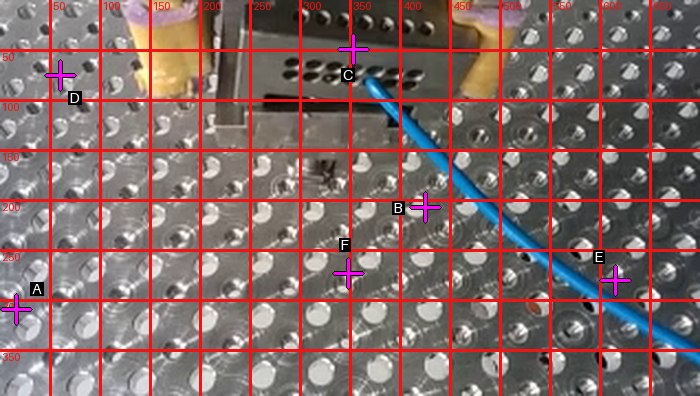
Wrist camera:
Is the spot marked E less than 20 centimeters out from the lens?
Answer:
No
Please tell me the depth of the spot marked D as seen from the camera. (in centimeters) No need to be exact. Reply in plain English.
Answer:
Measured from the camera, the spot marked D is 27 centimeters away.
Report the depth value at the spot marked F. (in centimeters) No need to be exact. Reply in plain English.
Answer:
The distance from the camera to the spot marked F comes out to 25 centimeters.
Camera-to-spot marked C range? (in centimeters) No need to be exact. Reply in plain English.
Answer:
The camera sees the spot marked C at a depth of 14 centimeters.
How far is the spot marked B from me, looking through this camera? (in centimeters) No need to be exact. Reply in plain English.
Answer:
The image puts the spot marked B at a depth of 26 centimeters.
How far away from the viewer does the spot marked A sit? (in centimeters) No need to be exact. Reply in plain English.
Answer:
The camera is separated from the spot marked A by 23 centimeters.
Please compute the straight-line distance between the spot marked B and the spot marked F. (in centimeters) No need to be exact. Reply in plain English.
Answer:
The Euclidean distance from the spot marked B to the spot marked F measures 4 centimeters.
